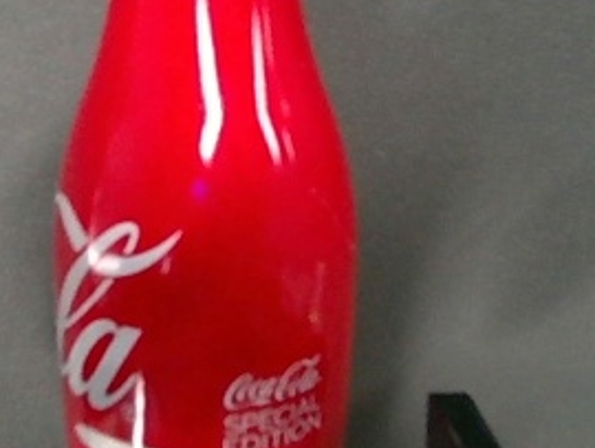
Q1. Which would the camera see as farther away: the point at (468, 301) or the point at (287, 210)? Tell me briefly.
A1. The point at (468, 301), it's more distant.

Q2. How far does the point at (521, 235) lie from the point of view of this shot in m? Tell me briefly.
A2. Approximately 0.175 m.

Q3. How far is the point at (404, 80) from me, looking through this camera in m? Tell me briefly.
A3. Looks like 0.162 m.

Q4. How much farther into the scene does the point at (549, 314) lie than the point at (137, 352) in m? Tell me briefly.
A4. That's about 0.059 m.

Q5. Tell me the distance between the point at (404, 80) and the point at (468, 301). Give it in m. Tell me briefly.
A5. Roughly 0.047 m in a straight line.

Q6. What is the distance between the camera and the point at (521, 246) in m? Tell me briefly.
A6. That's 0.176 m.

